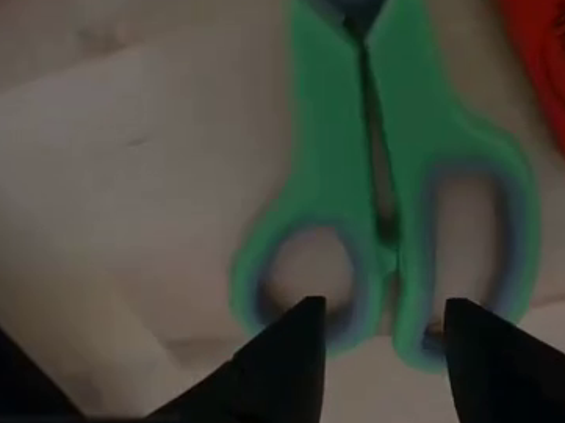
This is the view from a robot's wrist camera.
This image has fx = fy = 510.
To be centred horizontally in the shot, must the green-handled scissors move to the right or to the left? left
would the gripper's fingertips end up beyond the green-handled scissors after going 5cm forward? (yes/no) yes
